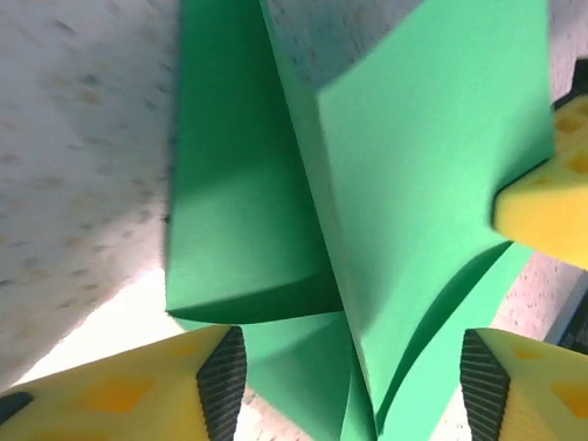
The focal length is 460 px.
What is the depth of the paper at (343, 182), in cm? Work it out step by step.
Physical size ~ 9.2 cm
Endpoints: (175, 178), (499, 187)
Size in the image = sqrt((499 - 175)**2 + (187 - 178)**2) = 324 px
Distance from the camera = focal length * physical size / size in the image = 460 * 9.2 / 324 = 13.1 cm
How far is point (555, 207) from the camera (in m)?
0.135
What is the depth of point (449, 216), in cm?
12.7
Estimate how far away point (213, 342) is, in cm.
7.9
